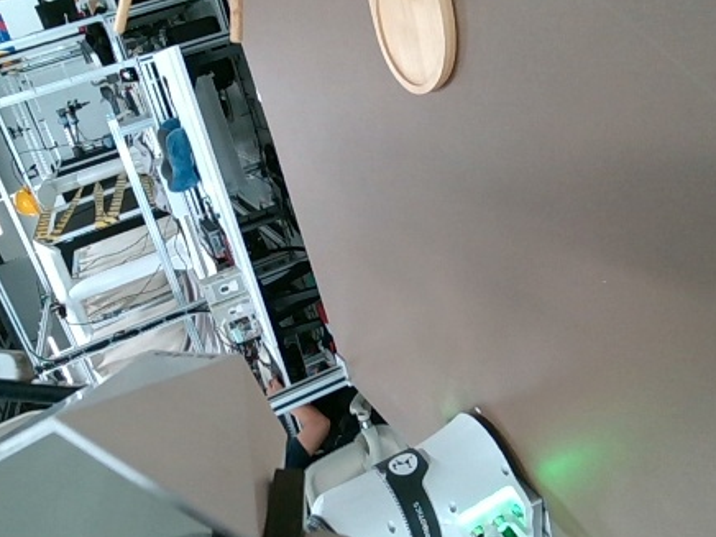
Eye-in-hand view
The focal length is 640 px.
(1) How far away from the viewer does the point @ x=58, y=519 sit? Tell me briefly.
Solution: Roughly 13.8 cm.
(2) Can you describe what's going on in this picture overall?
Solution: A tilted view shows a mostly bare brownish-grey tabletop with a rounded wooden piece near the top edge and a white robotic device with green lights at the bottom. To the left is a cluttered workspace with metal frames, cables and equipment, and part of a person's arm is visible near the table's edge.
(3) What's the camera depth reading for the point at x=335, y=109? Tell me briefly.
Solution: I'd say 89.1 cm.
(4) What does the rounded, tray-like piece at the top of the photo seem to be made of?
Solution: It seems to be made of light-coloured wood.
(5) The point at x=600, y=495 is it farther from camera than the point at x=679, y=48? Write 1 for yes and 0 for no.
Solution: 1
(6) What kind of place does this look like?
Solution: A robotics lab or workshop
